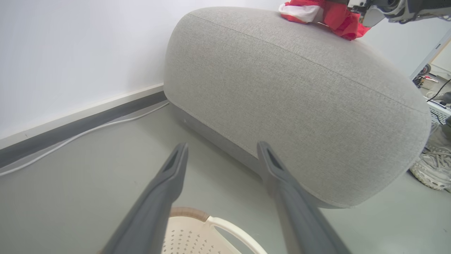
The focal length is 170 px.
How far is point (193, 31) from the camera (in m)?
0.361
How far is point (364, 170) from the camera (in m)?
0.278
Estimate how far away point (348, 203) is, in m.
0.326
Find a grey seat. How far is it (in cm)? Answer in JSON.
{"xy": [299, 88], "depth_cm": 28.5}
